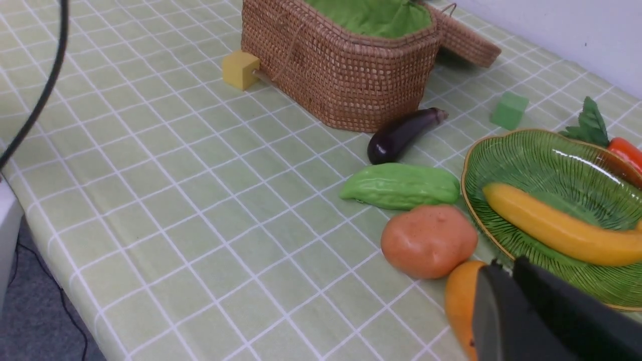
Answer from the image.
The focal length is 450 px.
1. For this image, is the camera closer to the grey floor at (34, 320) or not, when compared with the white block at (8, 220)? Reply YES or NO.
NO
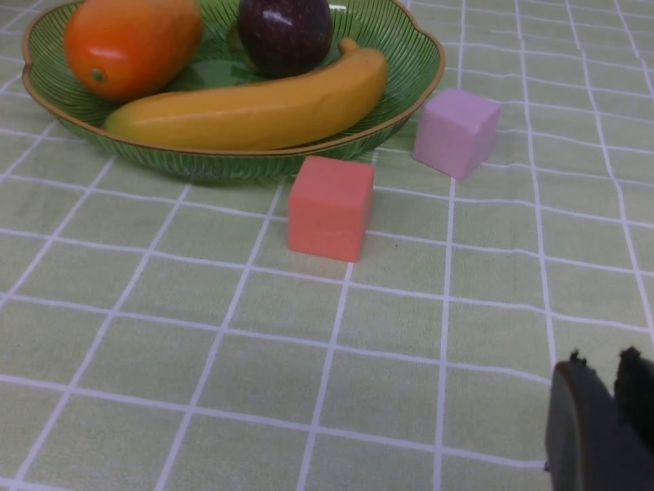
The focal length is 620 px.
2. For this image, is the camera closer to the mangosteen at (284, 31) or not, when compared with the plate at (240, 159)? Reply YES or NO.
NO
